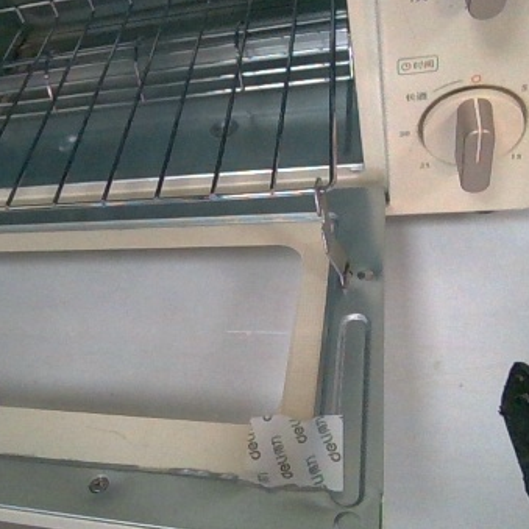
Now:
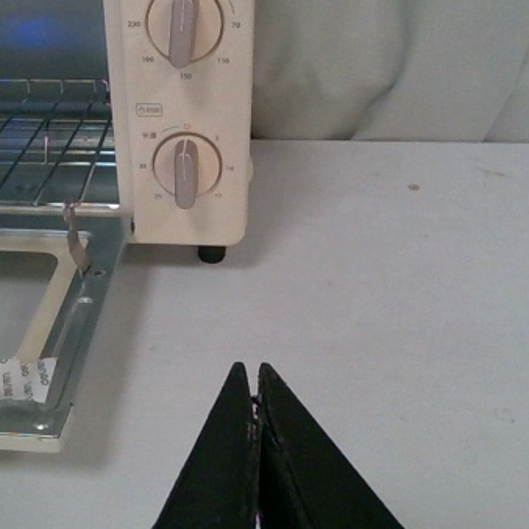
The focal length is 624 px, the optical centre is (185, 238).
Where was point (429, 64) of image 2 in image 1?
out of view
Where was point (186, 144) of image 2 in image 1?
[478, 107]
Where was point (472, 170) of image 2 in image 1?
out of view
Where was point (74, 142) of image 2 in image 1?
[274, 57]
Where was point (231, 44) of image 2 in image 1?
out of view
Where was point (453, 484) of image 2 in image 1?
out of view
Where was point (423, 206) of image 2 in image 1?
out of view
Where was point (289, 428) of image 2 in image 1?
on the gripper
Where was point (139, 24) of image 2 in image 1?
out of view
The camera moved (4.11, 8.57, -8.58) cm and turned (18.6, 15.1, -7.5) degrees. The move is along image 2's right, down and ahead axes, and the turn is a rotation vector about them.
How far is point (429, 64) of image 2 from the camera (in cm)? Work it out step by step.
Same point in image 1: out of view, so can't triangulate
Depth ≈ 50.5 cm
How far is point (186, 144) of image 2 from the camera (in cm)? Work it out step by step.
Same point in image 1: (478, 107)
Lens distortion: small
Corrected for the turn = (478, 107) rotated by (-18.6, -15.1, 7.5) degrees = (294, 340)
Parallax in y = 340 − 144 = 196 px
Pixels from centre = 340 − 238 = 102 px
Depth = (focal length × move down − pixels from centre × move ahead) ÷ parallax = (624 × 8.57 − 102 × (-8.58)) ÷ 196 = (5347.68 − (-875.16)) ÷ 196 = 6222.84 ÷ 196 = 31.7 cm
